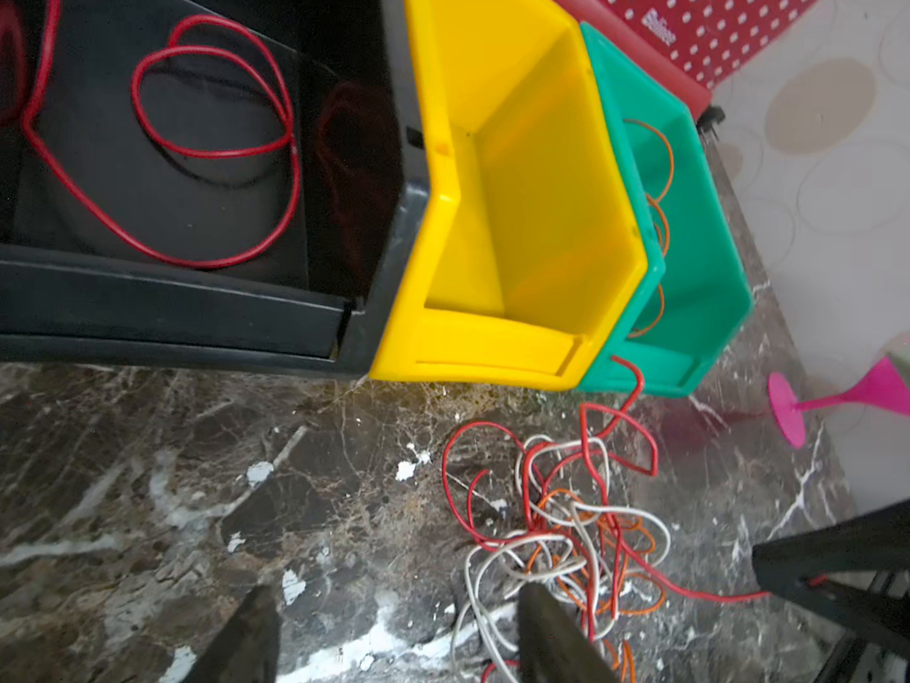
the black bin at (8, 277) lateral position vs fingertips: 8.9 cm to the left.
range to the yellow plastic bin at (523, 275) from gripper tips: 19.1 cm.
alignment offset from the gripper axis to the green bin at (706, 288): 19.6 cm to the right, then 0.7 cm up.
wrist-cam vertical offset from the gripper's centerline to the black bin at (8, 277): 6.1 cm up.
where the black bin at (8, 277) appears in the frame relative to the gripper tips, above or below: Above.
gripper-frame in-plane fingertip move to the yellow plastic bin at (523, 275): 7.2 cm to the right, then 2.1 cm up.
